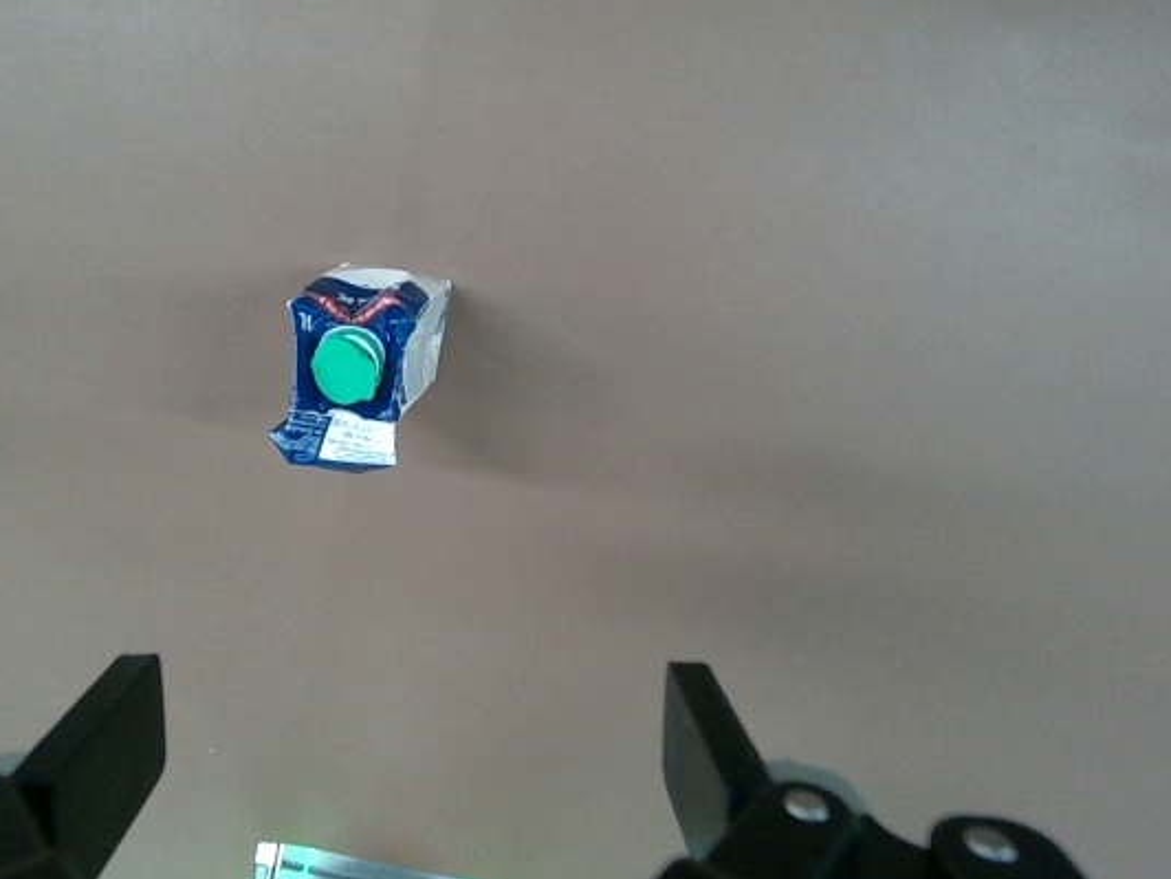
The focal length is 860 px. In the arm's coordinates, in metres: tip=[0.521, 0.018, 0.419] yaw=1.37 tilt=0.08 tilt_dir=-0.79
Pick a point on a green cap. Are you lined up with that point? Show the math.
Green cap: at (348, 362)
Going straight down, the gripper lands at: (485, 343)
Gap right in the image ≈ -0.055 m
Gap up in the image ≈ 0.024 m, after correcting for the viewing angle (in raw pixels, the point is below the landing spot)
Image right, in the arm's axes = (cos(yaw), sin(yaw)) = (cos(1.37), sin(1.37)) = (0.199, 0.980)
Image up, in the arm's axes = (-sin(yaw), cos(yaw)) = (-0.980, 0.199)
Move = gap right * image right + gap up * image up = -0.055 * (0.199, 0.980) + 0.024 * (-0.980, 0.199) = (-0.034, -0.049) m
Target = tip + move = (0.521, 0.018) + (-0.034, -0.049) = (0.487, -0.031) m
Distance to move = sqrt((-0.034)^2 + (-0.049)^2) = 0.060 m
Lined up (within 0.02 m)? 0.060 >= 0.02, so no
